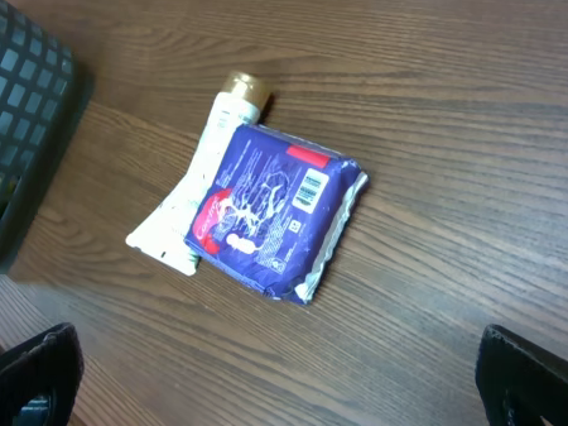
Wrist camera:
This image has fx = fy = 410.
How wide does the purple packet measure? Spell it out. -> twelve centimetres
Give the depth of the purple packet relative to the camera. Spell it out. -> thirty-four centimetres
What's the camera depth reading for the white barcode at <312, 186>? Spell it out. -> thirty-three centimetres
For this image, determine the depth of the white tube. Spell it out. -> forty-one centimetres
